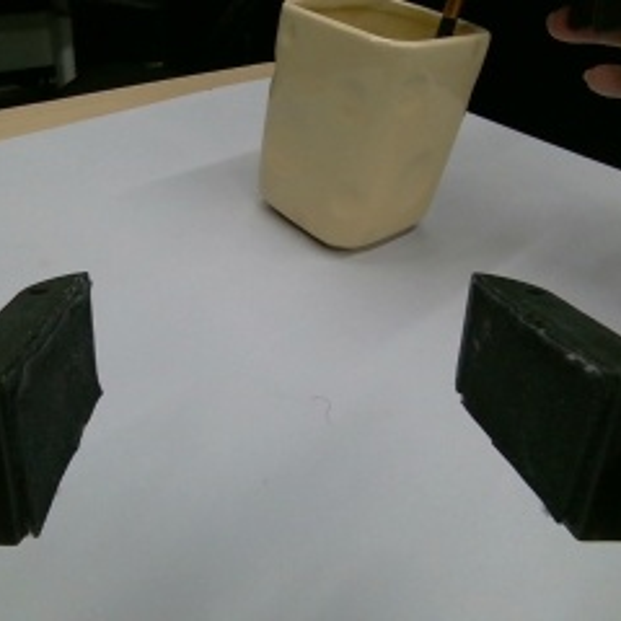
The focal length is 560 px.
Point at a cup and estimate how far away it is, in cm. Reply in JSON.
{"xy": [368, 122], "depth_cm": 25.7}
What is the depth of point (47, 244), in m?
0.290
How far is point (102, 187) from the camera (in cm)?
34.0
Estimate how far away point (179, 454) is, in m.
0.201
